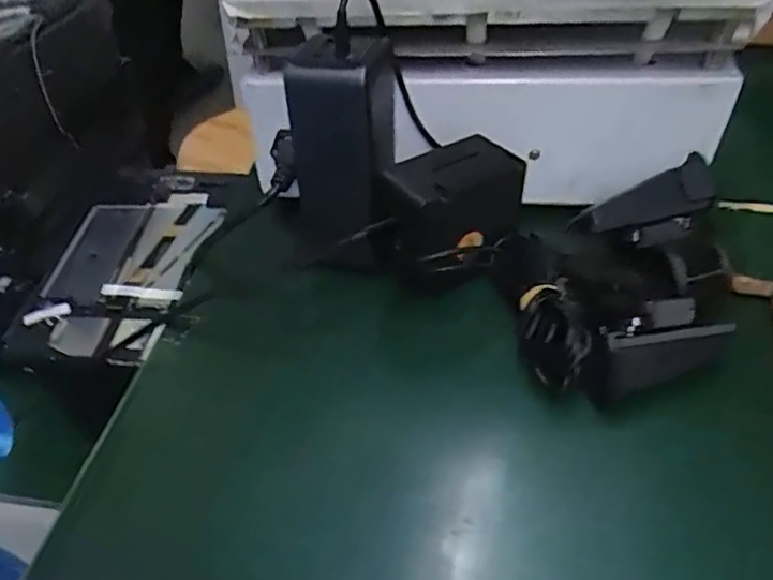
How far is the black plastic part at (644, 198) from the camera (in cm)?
38.0
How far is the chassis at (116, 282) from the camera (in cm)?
54.4
